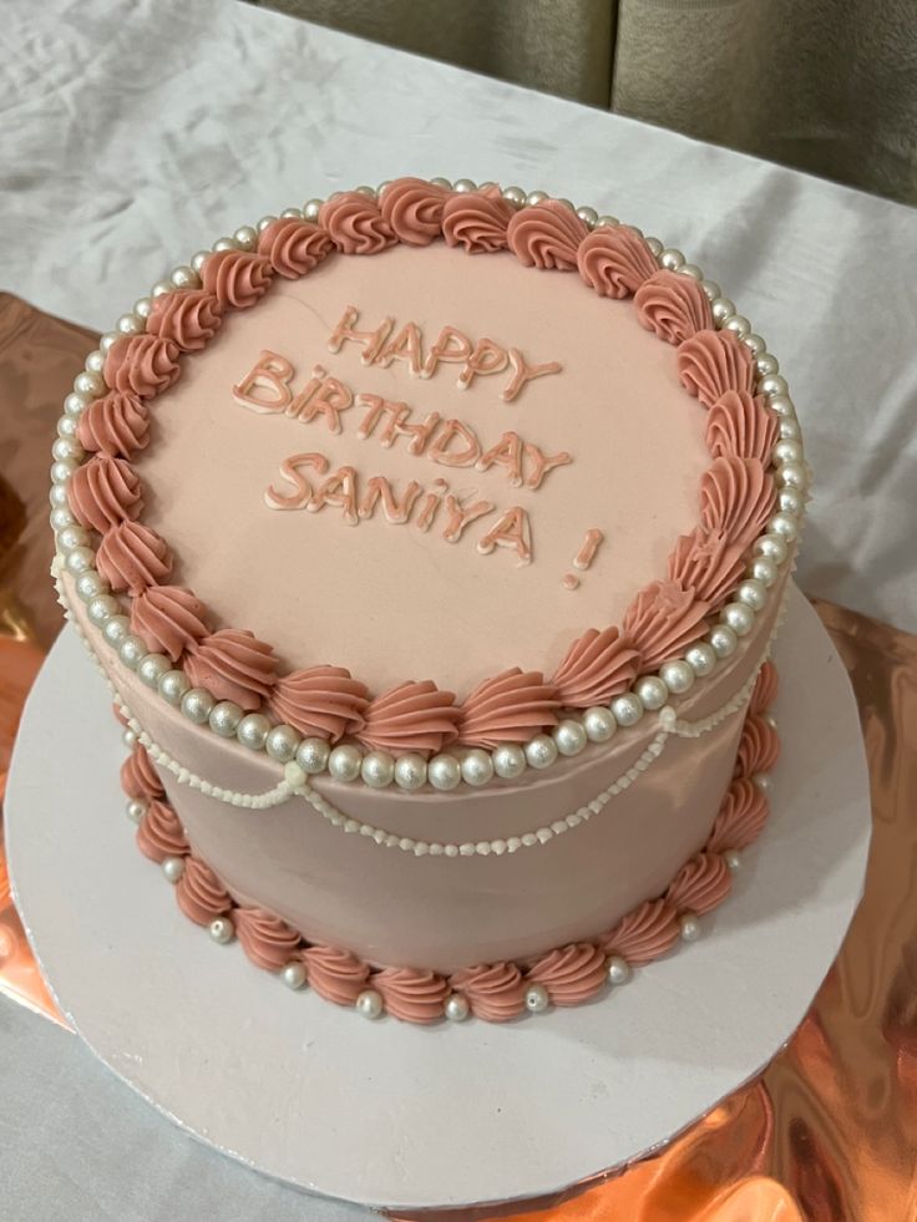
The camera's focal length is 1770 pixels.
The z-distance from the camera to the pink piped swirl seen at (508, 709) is forty-one centimetres.
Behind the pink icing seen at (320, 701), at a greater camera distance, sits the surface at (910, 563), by twenty-two centimetres.
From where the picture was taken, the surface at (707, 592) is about forty-three centimetres away.
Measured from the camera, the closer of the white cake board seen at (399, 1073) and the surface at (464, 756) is the surface at (464, 756).
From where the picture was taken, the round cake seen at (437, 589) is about forty-three centimetres away.
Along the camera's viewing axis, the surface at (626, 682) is forty-two centimetres out.
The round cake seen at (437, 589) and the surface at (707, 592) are seven centimetres apart.
